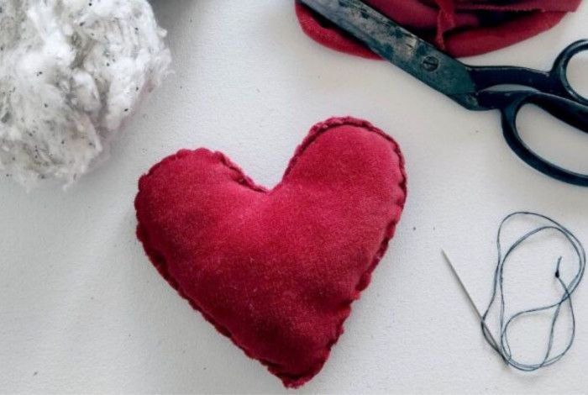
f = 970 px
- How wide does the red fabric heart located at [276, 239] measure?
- 107 millimeters
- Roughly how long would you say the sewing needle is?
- 56 millimeters
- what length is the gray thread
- 68 millimeters
